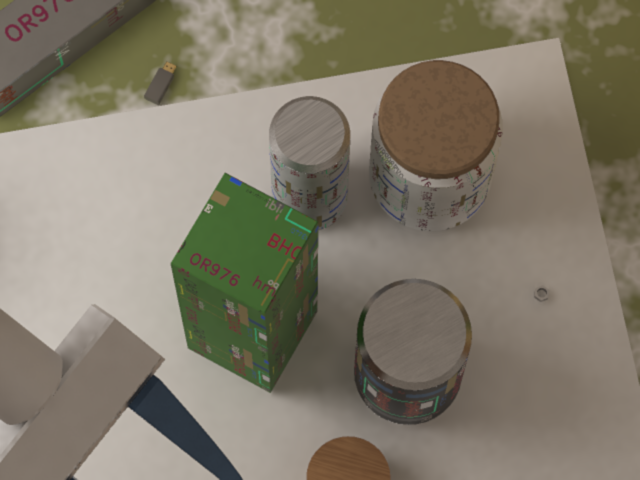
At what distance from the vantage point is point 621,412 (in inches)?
61.75

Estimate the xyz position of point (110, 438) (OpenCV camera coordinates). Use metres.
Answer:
(-0.143, 0.135, 1.562)

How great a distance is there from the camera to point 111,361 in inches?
47.46

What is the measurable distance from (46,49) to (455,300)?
0.350 m

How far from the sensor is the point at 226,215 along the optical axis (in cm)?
139.2

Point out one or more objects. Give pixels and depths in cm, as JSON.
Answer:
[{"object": "jar", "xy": [434, 145], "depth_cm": 149.6}]

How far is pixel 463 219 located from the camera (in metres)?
1.594

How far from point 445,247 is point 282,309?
207 millimetres

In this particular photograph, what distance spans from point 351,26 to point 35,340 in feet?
1.748

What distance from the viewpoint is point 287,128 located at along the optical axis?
1.486 meters

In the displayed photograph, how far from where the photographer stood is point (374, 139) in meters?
1.518

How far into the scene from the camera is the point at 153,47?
64.85 inches

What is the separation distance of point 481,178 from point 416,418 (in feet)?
0.549

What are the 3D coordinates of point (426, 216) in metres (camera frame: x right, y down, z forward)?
(0.073, -0.016, 1.569)

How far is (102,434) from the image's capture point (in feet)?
4.010

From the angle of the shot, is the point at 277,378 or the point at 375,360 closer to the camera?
the point at 375,360

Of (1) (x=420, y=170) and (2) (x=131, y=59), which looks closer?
(1) (x=420, y=170)

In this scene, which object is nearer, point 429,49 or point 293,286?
point 293,286
